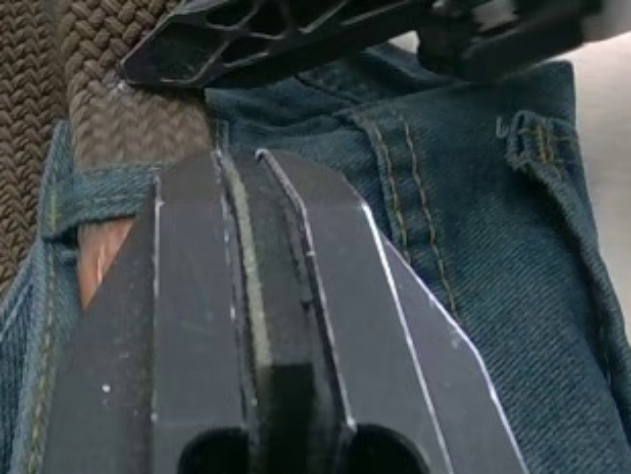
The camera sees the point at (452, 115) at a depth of 8 inches.
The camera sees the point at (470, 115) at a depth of 9 inches.
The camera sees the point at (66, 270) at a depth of 6 inches.
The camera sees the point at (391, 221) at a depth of 8 inches.
